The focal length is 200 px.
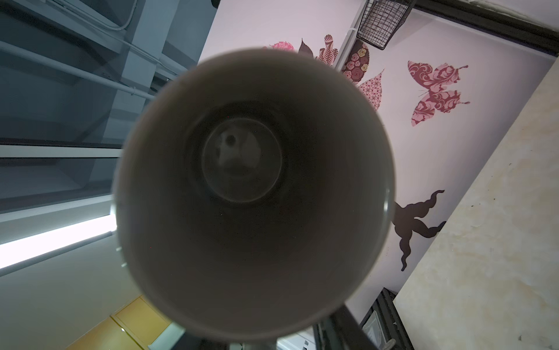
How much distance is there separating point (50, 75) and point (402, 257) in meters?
2.95

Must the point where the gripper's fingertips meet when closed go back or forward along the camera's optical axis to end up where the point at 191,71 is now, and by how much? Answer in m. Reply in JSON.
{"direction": "back", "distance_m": 0.044}

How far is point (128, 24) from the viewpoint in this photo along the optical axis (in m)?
1.83

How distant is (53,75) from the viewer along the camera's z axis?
6.040ft

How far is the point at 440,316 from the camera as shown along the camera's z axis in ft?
1.30

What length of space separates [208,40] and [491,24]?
33.37 inches

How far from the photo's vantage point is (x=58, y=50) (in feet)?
5.88

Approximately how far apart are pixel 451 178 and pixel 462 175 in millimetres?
25

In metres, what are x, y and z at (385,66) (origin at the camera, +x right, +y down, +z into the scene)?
(0.347, -0.284, 0.596)

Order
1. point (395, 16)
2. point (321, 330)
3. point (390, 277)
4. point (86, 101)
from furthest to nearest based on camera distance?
point (86, 101) > point (390, 277) > point (395, 16) > point (321, 330)

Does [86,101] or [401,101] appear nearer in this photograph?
[401,101]

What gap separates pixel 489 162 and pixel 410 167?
0.16 metres

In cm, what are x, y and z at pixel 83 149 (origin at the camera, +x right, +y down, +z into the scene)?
(-148.7, -12.5, 154.8)

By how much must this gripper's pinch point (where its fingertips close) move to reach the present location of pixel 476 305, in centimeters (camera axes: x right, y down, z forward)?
(36.2, 17.8, 25.0)

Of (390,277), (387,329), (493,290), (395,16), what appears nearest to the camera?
(493,290)

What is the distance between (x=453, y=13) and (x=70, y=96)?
9.733 ft

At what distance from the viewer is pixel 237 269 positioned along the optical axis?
8.5 cm

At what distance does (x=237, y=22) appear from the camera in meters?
0.71

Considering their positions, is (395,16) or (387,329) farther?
(395,16)

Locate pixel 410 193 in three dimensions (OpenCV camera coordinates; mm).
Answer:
(423, 78, 593)

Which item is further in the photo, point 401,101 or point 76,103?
point 76,103

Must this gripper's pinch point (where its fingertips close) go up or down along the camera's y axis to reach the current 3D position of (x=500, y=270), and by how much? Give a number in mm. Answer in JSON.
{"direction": "down", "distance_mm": 118}

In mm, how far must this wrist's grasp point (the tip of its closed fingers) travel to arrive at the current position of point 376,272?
689

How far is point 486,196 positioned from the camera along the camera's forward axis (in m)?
0.43

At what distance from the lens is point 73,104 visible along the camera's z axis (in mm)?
2038

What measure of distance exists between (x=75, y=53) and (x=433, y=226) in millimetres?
2974

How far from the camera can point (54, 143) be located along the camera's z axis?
1.39 metres
